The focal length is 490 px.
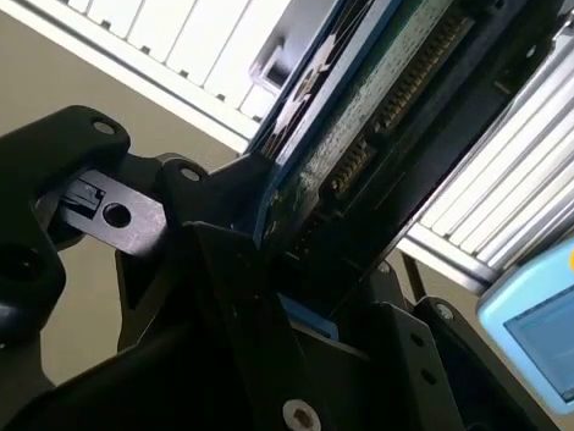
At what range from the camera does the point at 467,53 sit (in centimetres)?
9.9

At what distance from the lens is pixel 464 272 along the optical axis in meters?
0.542

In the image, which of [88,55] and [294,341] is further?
[88,55]

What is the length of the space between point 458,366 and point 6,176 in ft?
0.328

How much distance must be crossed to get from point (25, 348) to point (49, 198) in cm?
3.1

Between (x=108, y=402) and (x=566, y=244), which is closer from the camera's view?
(x=108, y=402)

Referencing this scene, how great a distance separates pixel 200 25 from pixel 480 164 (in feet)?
0.974

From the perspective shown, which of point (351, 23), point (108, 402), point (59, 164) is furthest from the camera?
point (351, 23)

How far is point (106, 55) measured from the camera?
0.442 metres

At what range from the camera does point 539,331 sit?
1.742ft

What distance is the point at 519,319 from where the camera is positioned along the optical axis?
523mm

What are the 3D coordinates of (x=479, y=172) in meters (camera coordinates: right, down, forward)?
(0.190, -0.042, 0.484)

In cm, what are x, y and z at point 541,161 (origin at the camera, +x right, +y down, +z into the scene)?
(24.7, -5.2, 47.4)

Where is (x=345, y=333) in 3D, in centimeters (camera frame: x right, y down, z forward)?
(1.4, 2.8, 11.5)

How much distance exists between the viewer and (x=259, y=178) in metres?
0.140

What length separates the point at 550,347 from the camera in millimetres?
541

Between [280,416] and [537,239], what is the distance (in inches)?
20.67

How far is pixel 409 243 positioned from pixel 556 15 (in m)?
0.443

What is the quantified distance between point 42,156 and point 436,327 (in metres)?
0.094

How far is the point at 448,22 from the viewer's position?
0.322 feet

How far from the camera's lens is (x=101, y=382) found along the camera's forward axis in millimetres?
66

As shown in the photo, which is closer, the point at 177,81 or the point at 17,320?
the point at 17,320

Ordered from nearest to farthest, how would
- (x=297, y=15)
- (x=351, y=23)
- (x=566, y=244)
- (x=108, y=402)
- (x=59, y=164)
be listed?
(x=108, y=402) < (x=59, y=164) < (x=351, y=23) < (x=297, y=15) < (x=566, y=244)
